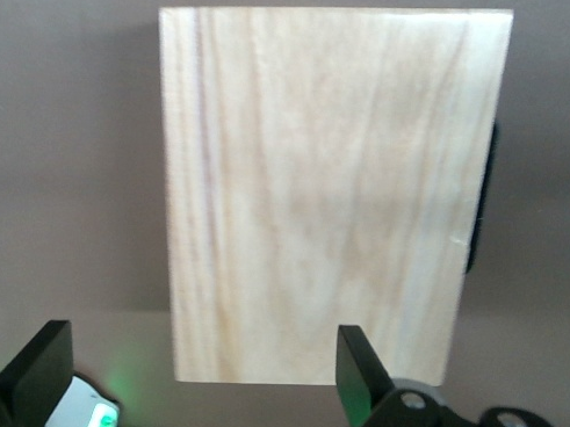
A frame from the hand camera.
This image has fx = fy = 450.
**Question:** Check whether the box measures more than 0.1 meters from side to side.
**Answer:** yes

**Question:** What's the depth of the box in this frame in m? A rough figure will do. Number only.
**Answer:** 0.37

